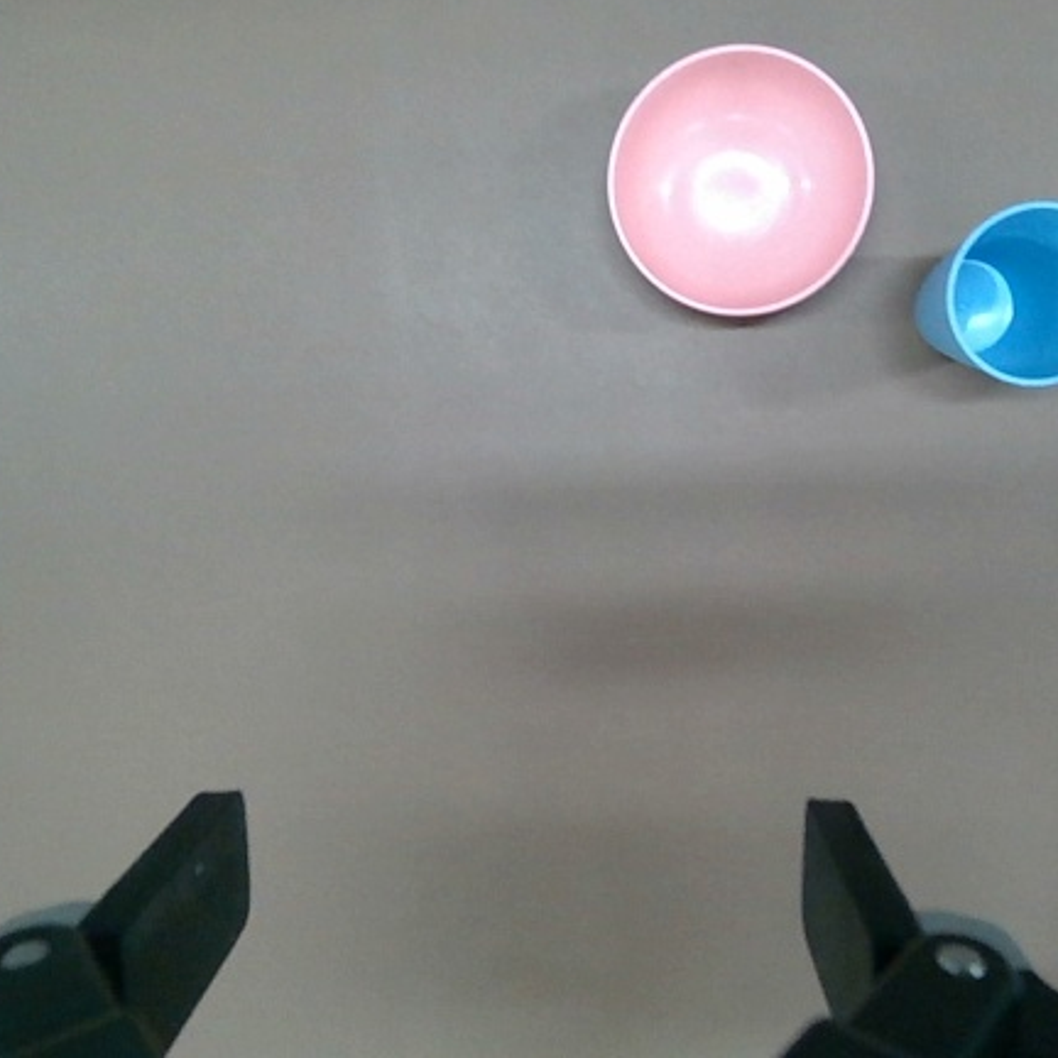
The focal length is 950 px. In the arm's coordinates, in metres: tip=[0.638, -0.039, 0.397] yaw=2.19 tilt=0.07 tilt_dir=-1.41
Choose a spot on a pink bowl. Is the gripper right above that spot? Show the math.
Pink bowl: at (738, 180)
Spot straight below the gripper: (614, 517)
Offset right in the image ≈ 0.071 m
Offset up in the image ≈ 0.190 m
Image right, in the arm's axes = (cos(yaw), sin(yaw)) = (cos(2.19), sin(2.19)) = (-0.580, 0.814)
Image up, in the arm's axes = (-sin(yaw), cos(yaw)) = (-0.814, -0.580)
Move = offset right × image right + offset up × image up = 0.071 × (-0.580, 0.814) + 0.190 × (-0.814, -0.580) = (-0.196, -0.052) m
New position = tip + move = (0.638, -0.039) + (-0.196, -0.052) = (0.442, -0.091) m
Length of the move = √((-0.196)² + (-0.052)²) = 0.203 m
Lined up (within 0.02 m)? 0.203 ≥ 0.02, so no
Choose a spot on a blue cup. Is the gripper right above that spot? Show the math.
Blue cup: at (1029, 292)
Spot straight below the gripper: (614, 517)
Offset right in the image ≈ 0.225 m
Offset up in the image ≈ 0.126 m
Image right, in the arm's axes = (cos(yaw), sin(yaw)) = (cos(2.19), sin(2.19)) = (-0.580, 0.814)
Image up, in the arm's axes = (-sin(yaw), cos(yaw)) = (-0.814, -0.580)
Move = offset right × image right + offset up × image up = 0.225 × (-0.580, 0.814) + 0.126 × (-0.814, -0.580) = (-0.233, 0.110) m
New position = tip + move = (0.638, -0.039) + (-0.233, 0.110) = (0.405, 0.071) m
Length of the move = √((-0.233)² + 0.110²) = 0.258 m
Lined up (within 0.02 m)? 0.258 ≥ 0.02, so no
